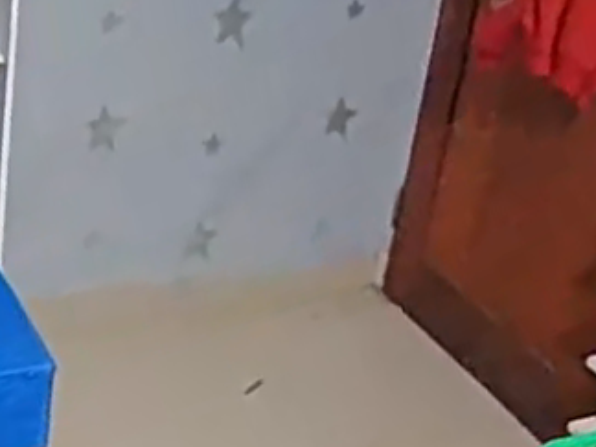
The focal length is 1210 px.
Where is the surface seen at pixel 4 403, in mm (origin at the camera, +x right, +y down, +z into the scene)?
(-441, 271, 1784)

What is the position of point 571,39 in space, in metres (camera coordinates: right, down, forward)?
(0.519, -0.350, 2.365)

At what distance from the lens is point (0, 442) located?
180.0cm

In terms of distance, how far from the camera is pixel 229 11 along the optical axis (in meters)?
2.74

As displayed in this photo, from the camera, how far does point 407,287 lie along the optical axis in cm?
296.0

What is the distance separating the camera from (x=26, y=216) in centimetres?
264.3

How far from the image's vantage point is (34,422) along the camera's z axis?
180.9 centimetres

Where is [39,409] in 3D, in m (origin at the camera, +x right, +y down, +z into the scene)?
(-0.393, 0.283, 1.808)

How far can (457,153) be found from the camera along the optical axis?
2.74 meters

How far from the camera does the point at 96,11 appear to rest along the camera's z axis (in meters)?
2.58

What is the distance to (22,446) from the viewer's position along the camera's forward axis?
1798mm

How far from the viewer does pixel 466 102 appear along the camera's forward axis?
2.69 meters
